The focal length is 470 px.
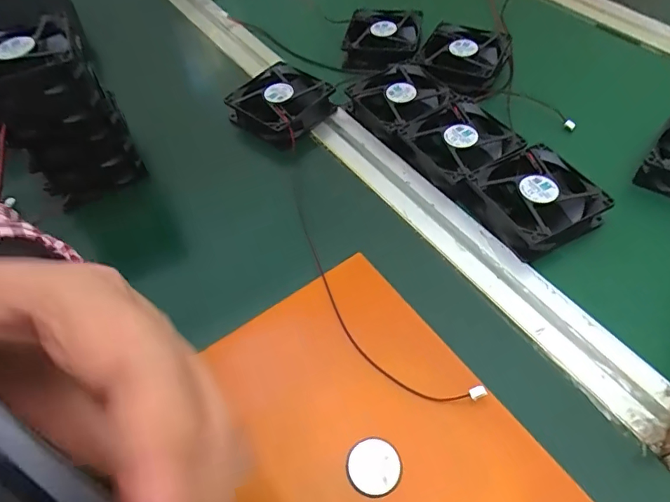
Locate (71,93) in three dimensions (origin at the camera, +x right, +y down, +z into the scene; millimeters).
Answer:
(-195, -117, 347)

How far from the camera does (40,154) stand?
1.225 feet

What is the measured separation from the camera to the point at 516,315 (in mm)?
328

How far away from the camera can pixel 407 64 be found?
0.459 metres

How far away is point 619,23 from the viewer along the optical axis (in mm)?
507

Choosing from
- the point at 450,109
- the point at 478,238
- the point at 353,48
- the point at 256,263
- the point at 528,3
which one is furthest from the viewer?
the point at 256,263

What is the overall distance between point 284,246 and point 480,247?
33.4cm

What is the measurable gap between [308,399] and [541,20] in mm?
484

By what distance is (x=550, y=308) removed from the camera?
0.325m

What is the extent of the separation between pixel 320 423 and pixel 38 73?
31.1 centimetres

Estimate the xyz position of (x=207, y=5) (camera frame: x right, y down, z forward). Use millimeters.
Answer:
(-175, -336, 641)

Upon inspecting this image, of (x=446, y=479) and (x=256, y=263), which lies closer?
(x=446, y=479)

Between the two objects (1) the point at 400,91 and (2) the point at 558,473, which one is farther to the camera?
(1) the point at 400,91

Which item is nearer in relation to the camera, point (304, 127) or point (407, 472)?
point (407, 472)

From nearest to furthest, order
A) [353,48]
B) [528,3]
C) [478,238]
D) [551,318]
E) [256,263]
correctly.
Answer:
[551,318] → [478,238] → [353,48] → [528,3] → [256,263]

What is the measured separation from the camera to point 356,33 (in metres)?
0.508

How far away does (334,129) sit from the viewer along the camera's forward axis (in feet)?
1.536

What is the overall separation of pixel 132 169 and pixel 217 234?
0.689 feet

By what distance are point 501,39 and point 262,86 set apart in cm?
24.6

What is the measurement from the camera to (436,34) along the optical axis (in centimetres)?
50.3

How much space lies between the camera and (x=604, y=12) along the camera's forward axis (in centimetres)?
52.1

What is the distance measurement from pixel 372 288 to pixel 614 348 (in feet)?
0.531

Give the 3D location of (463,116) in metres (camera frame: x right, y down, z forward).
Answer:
(0.114, -0.120, 0.415)
